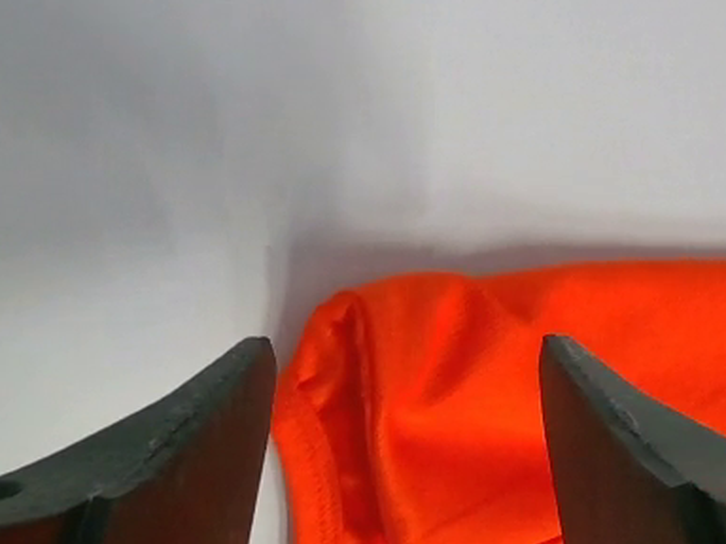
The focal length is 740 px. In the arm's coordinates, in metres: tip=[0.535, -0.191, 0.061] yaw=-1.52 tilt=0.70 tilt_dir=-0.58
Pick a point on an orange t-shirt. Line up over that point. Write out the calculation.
Orange t-shirt: at (709, 374)
Where the gripper would land: (335, 287)
Gap right in the picture ≈ 0.132 m
Gap up in the picture ≈ -0.055 m
Picture right, in the arm's axes = (cos(yaw), sin(yaw)) = (cos(-1.52), sin(-1.52)) = (0.051, -0.999)
Picture up, in the arm's axes = (-sin(yaw), cos(yaw)) = (0.999, 0.051)
Move = gap right * picture right + gap up * picture up = 0.132 * (0.051, -0.999) + (-0.055) * (0.999, 0.051) = (-0.048, -0.135) m
New position = tip + move = (0.535, -0.191) + (-0.048, -0.135) = (0.487, -0.326) m
Distance to move = sqrt((-0.048)^2 + (-0.135)^2) = 0.143 m
Lined up to begin with (within 0.02 m)? 0.143 >= 0.02, so no
